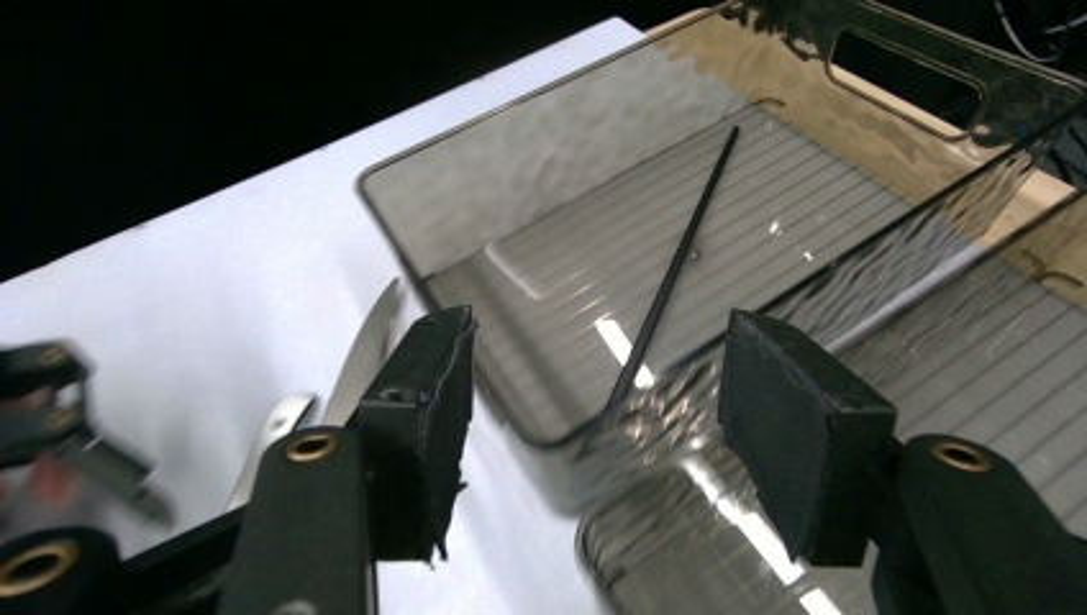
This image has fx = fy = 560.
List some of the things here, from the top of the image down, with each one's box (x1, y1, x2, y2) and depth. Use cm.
1. clear plastic tray: [359, 0, 1084, 510]; 31.5 cm
2. thin black stick: [608, 126, 741, 405]; 28.5 cm
3. clear plastic tray: [577, 197, 1087, 615]; 23.3 cm
4. silver knife: [226, 279, 400, 510]; 27.5 cm

